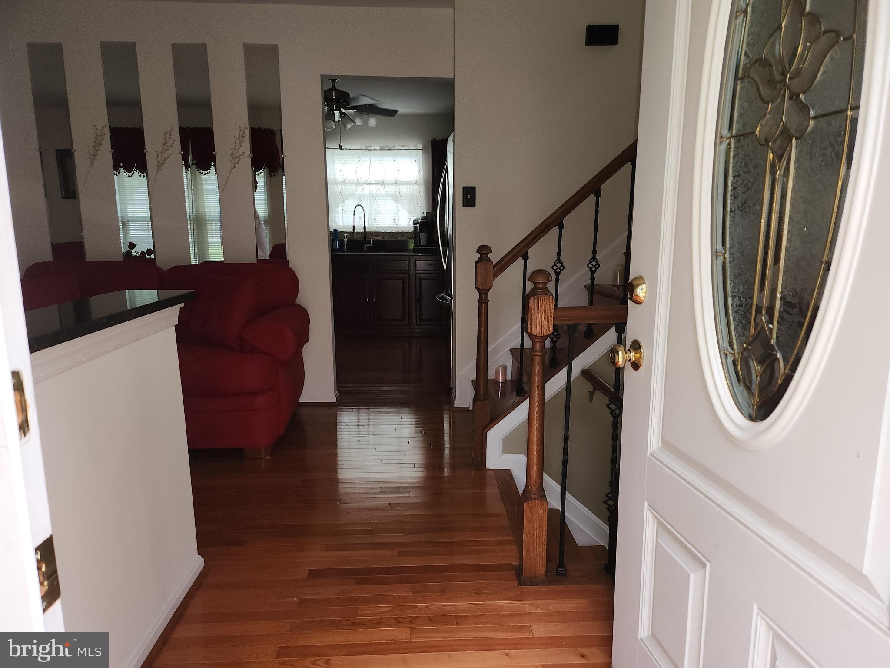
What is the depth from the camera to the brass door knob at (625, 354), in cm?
133.9
